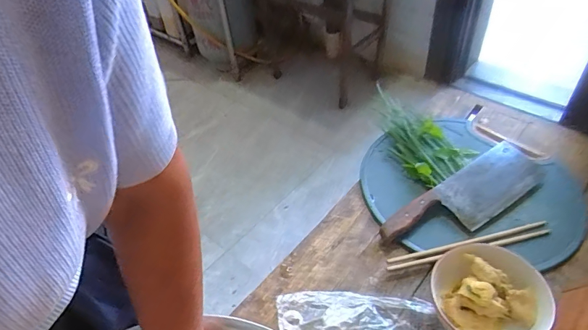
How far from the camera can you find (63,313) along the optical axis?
39.2 centimetres

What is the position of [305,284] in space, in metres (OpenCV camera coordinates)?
(0.018, 0.177, 0.600)

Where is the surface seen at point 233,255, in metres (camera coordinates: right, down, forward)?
(-0.197, 0.294, 1.321)

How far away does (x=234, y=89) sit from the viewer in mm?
1848

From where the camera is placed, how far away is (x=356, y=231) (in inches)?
25.98

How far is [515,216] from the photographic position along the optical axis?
0.64 m

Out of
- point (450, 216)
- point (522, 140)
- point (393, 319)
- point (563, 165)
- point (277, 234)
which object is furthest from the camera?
point (277, 234)

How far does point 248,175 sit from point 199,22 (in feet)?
2.71

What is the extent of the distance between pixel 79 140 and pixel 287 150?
137.1 cm

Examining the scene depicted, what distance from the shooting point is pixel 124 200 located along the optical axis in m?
0.31

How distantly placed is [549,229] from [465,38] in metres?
1.46

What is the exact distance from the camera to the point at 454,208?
648mm

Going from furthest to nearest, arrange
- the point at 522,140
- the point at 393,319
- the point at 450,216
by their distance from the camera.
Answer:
1. the point at 522,140
2. the point at 450,216
3. the point at 393,319

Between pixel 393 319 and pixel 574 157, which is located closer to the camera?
pixel 393 319

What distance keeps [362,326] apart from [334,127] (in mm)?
1191

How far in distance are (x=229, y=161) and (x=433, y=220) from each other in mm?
1122

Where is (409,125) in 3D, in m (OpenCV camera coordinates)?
(0.228, -0.078, 0.800)

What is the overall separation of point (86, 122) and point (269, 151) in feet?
4.59

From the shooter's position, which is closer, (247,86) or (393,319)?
(393,319)

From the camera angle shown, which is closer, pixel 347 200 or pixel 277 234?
pixel 347 200

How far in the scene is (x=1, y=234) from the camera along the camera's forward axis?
0.19 m

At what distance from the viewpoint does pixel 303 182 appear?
1467mm

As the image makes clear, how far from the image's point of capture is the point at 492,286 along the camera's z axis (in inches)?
20.39
